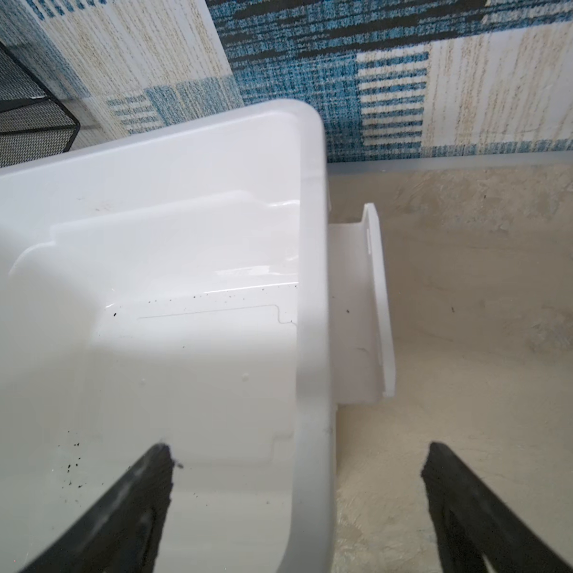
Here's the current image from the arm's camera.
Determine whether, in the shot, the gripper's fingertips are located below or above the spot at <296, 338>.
In the shot, the gripper's fingertips are below the spot at <296, 338>.

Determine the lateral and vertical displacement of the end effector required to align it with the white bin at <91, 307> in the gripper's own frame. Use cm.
Move 24.5 centimeters left and 11.3 centimeters down.

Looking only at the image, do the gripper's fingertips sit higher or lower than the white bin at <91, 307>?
In the image, the gripper's fingertips appear lower than the white bin at <91, 307>.

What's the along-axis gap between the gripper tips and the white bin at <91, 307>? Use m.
Around 0.275 meters to go.

